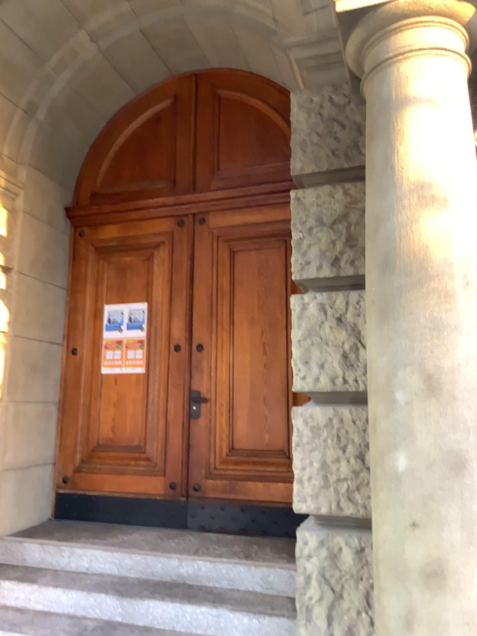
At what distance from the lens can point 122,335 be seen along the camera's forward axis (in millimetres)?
4547

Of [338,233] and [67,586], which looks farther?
[67,586]

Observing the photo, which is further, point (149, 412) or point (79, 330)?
point (79, 330)

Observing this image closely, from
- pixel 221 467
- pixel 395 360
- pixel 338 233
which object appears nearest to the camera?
pixel 395 360

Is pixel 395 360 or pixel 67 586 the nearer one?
pixel 395 360

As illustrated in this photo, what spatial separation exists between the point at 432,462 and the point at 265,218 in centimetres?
306

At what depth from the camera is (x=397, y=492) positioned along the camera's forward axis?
1540 millimetres

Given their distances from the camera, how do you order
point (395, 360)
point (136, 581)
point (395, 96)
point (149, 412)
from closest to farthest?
point (395, 360) < point (395, 96) < point (136, 581) < point (149, 412)

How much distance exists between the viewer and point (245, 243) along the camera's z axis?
4.34m

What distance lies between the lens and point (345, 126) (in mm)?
2441

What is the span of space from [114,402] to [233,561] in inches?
68.0

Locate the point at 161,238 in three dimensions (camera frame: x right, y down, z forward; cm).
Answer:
(-66, -63, 461)

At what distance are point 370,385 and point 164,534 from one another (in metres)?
2.76

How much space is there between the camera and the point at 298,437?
7.62ft

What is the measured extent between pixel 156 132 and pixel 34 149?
1094 mm

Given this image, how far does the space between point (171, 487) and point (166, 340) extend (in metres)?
1.17

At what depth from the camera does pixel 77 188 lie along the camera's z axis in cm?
497

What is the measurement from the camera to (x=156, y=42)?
427 cm

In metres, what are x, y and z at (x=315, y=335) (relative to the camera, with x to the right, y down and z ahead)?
(0.35, 0.11, 2.37)

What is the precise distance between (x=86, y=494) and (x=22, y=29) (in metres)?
3.63

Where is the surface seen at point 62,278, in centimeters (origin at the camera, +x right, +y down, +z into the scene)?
(-157, -29, 473)

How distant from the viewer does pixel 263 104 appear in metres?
4.52

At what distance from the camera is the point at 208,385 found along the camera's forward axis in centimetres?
423
